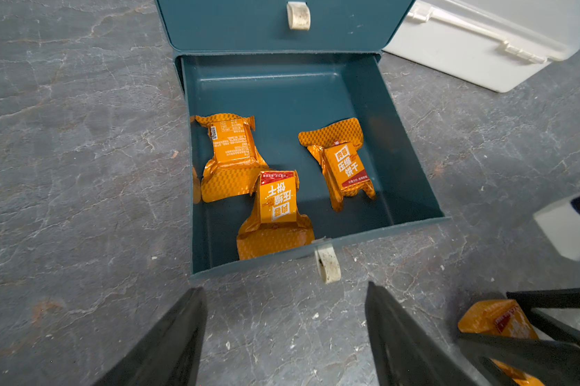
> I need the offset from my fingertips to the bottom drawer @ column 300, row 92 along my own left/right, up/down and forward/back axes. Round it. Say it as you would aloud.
right by two centimetres, up by four centimetres, forward by twenty-three centimetres
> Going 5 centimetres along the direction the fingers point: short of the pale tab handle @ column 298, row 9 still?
yes
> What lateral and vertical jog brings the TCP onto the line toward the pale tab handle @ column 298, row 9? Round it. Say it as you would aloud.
right by one centimetre, up by eleven centimetres
